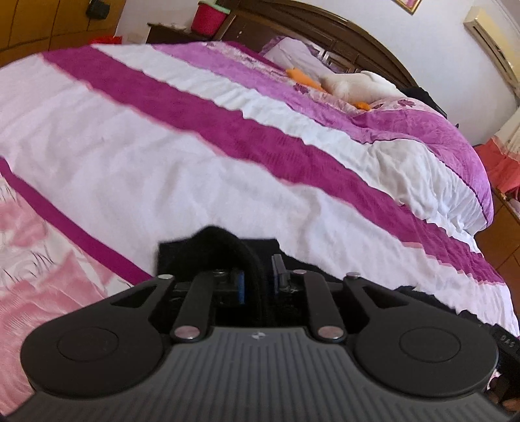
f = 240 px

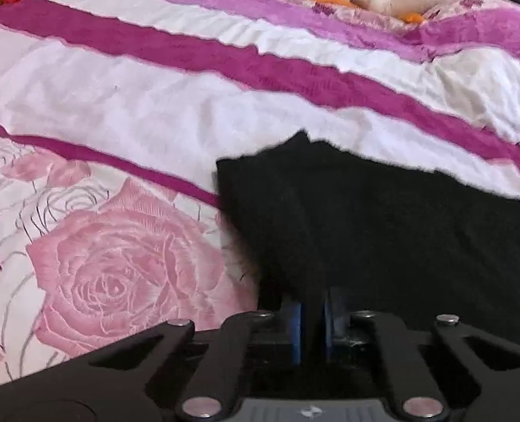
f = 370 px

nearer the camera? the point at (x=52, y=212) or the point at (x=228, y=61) The point at (x=52, y=212).
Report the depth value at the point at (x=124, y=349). 85 millimeters.
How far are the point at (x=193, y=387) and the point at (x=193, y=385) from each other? 1 millimeter.
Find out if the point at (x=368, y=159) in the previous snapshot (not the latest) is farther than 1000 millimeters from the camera No.
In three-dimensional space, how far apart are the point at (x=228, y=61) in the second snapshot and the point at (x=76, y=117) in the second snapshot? 260 millimeters.
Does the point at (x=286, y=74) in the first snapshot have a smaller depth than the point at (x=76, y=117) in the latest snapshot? No.
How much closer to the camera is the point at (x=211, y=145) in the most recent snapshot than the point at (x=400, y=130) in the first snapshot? 578 millimeters.
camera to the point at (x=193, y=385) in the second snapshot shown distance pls 68 millimeters.
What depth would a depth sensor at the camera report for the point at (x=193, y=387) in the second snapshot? 67 millimeters.
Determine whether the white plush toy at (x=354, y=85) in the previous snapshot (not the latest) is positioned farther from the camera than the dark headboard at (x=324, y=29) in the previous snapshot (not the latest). No.
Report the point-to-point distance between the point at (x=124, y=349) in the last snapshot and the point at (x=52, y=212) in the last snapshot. 151 millimeters.
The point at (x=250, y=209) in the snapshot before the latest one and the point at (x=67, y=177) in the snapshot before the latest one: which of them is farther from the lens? The point at (x=250, y=209) in the snapshot before the latest one.
